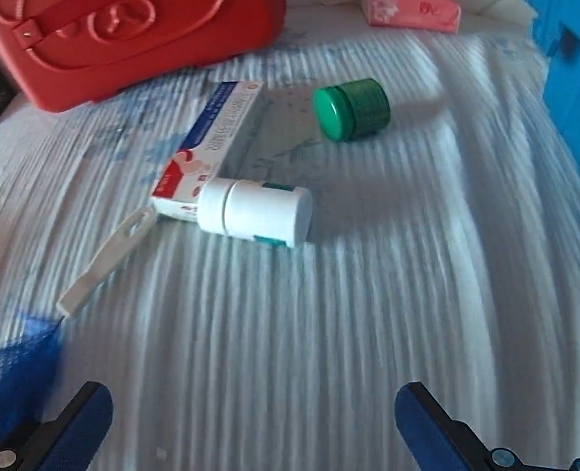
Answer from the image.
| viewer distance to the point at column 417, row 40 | 33.2 centimeters. |
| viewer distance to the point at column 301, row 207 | 17.8 centimeters. |
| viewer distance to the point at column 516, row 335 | 15.4 centimeters. |
